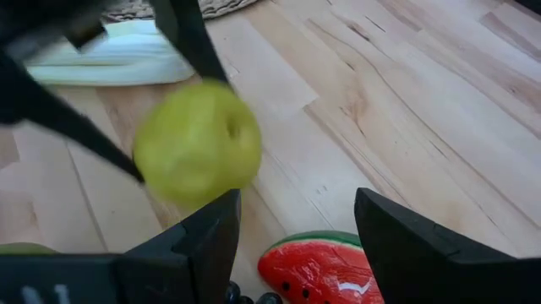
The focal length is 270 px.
The range from the camera to the fruit at (199, 144) is 140 mm.
Of the surface at (492, 152) and the watermelon slice at (317, 266), the one nearer the lens is the watermelon slice at (317, 266).
The surface at (507, 195) appears at a camera distance of 204 mm.
The camera is separated from the surface at (154, 89) by 276 mm.
The scene depth at the surface at (289, 154) is 234 mm.
Between the surface at (503, 268) and the surface at (415, 176), the nearer to the camera turns out to be the surface at (503, 268).
